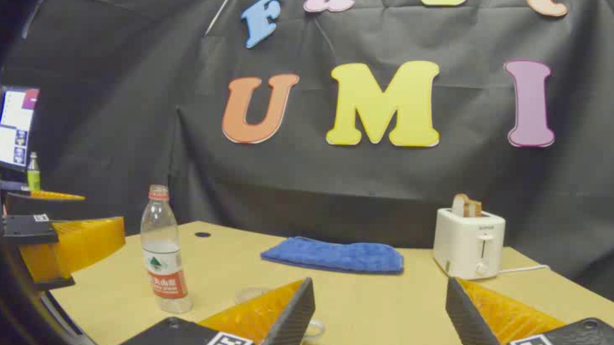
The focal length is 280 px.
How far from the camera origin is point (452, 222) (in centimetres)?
53.0

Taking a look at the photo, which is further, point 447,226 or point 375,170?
point 375,170

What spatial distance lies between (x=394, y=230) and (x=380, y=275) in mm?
230

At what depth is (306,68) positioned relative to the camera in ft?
3.073

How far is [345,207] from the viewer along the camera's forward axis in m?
0.816

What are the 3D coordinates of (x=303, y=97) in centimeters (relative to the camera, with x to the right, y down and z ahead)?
(-2.3, -29.7, 91.5)

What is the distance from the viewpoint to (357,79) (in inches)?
32.60

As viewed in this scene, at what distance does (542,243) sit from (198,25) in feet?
5.879

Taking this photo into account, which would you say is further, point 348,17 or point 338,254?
point 348,17

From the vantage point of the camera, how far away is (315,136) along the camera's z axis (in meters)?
0.880

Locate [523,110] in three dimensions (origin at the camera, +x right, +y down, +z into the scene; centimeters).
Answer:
(58.4, -19.9, 54.2)

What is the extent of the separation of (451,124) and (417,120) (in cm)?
10.2

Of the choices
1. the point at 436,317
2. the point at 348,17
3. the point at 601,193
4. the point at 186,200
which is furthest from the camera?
the point at 186,200

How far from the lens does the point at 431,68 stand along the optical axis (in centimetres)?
70.7

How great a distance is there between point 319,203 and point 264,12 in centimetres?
103.9

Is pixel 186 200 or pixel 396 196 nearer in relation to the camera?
pixel 396 196

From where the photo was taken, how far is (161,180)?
1042 millimetres

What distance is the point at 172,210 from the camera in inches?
42.08

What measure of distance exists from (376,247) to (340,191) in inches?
9.04

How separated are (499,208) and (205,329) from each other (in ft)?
2.627

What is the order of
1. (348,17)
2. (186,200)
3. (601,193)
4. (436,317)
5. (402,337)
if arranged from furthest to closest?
(186,200) → (348,17) → (601,193) → (436,317) → (402,337)

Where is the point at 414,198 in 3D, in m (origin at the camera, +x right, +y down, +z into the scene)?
(0.307, 0.088, 0.724)

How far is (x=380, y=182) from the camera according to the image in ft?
2.533
